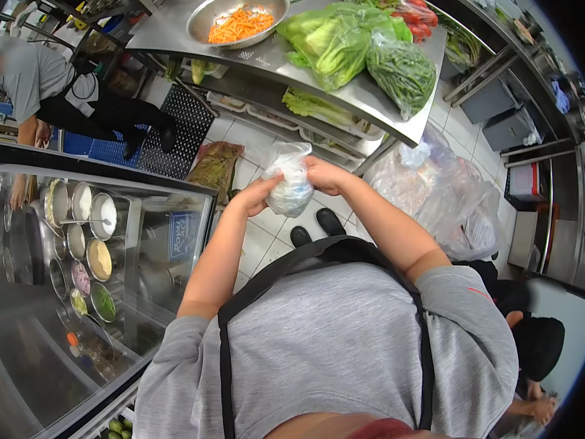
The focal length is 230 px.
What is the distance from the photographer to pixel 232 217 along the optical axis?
390mm

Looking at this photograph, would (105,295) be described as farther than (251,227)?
No

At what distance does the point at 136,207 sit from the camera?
478mm

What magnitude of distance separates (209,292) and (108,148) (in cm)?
193.6

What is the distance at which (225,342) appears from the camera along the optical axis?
0.180 metres

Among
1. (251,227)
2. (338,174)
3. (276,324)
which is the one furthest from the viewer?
(251,227)

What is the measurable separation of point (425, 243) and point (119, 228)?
2.203ft

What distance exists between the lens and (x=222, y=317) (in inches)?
8.27

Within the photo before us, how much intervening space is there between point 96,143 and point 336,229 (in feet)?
7.167

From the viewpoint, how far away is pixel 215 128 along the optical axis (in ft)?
4.319

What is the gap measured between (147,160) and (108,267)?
1.170 meters

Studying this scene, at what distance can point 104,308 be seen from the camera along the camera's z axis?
471mm

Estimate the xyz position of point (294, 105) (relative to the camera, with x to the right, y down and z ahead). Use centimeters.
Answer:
(1.2, -35.1, 63.4)

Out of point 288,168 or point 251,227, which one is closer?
point 288,168

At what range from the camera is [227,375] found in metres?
0.151

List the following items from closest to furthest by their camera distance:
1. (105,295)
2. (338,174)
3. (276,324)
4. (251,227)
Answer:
(276,324), (338,174), (105,295), (251,227)

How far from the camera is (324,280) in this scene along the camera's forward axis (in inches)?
8.50

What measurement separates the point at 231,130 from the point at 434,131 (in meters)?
1.188

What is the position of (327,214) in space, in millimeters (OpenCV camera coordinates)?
(194, -26, 1250)

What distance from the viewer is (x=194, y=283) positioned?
32.9cm

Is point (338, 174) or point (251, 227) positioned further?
point (251, 227)

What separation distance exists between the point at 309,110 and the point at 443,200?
92.8 centimetres

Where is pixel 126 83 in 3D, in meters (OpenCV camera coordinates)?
(-1.104, -0.954, 1.012)
